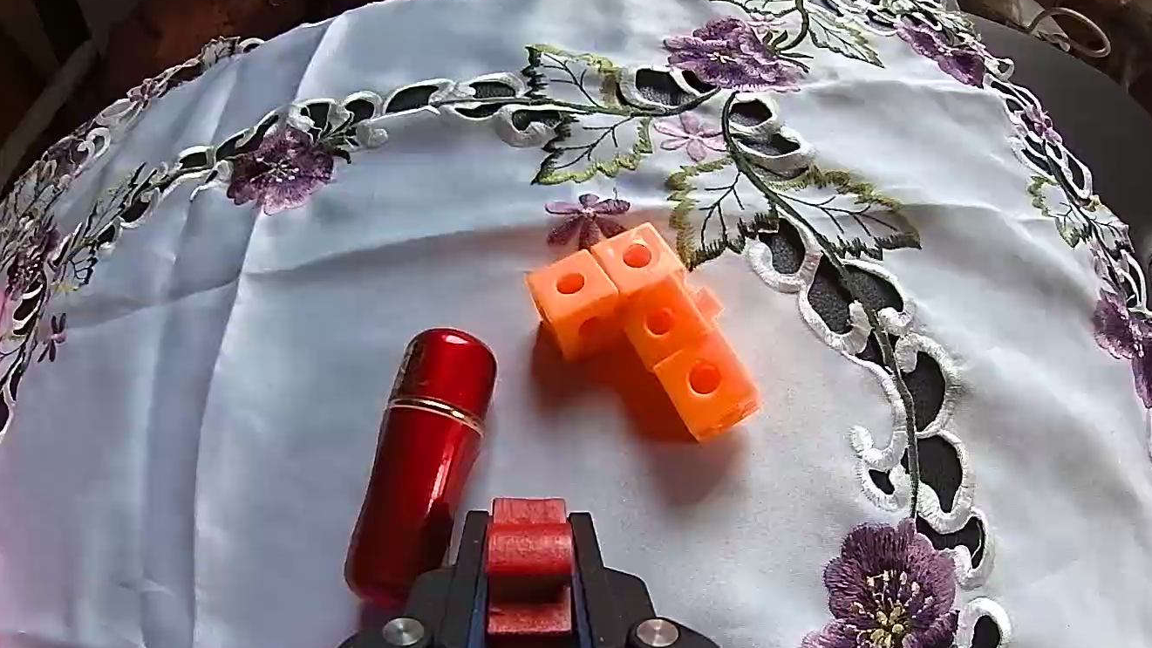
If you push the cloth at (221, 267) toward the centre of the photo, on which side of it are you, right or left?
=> Left
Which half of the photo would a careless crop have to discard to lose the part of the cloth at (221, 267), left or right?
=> Left
